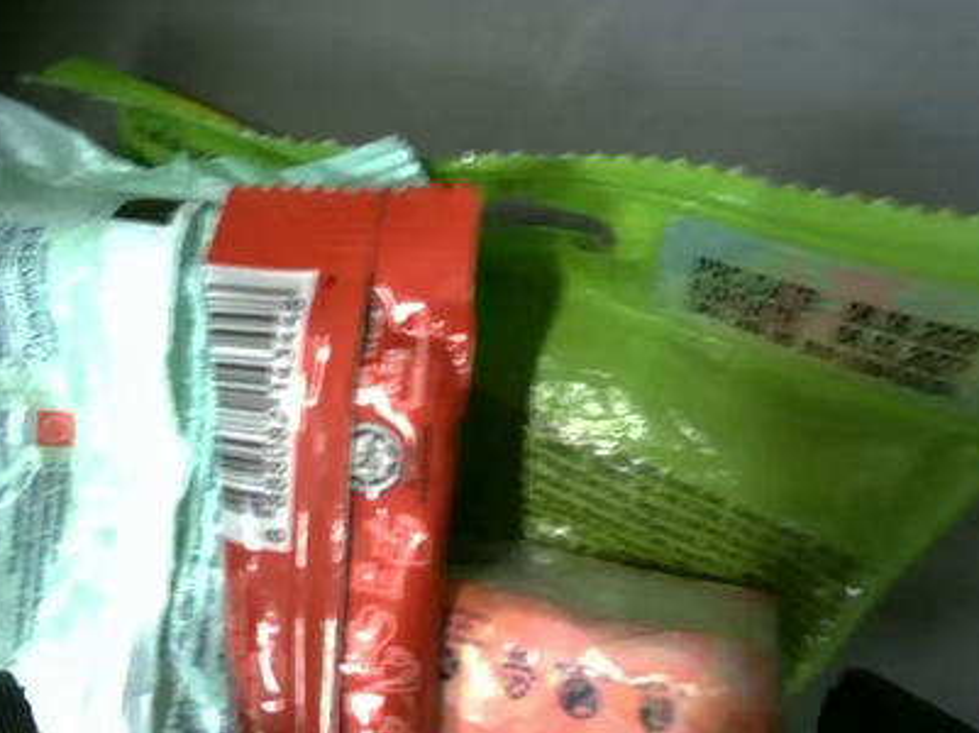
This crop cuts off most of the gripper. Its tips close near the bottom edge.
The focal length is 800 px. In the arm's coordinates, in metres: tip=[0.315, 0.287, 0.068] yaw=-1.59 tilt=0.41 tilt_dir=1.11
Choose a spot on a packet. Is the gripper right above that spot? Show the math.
Packet: pixel (784, 357)
Where the gripper would land: (424, 715)
Offset right in the image ≈ 0.036 m
Offset up in the image ≈ 0.040 m
Image right, in the arm's axes = (cos(yaw), sin(yaw)) = (cos(-1.59), sin(-1.59)) = (-0.019, -1.000)
Image up, in the arm's axes = (-sin(yaw), cos(yaw)) = (1.000, -0.019)
Move = offset right × image right + offset up × image up = 0.036 × (-0.019, -1.000) + 0.040 × (1.000, -0.019) = (0.039, -0.037) m
Goal = tip + move = (0.315, 0.287) + (0.039, -0.037) = (0.354, 0.250) m
Length of the move = √(0.039² + (-0.037)²) = 0.054 m
Lined up (within 0.02 m)? 0.054 ≥ 0.02, so no
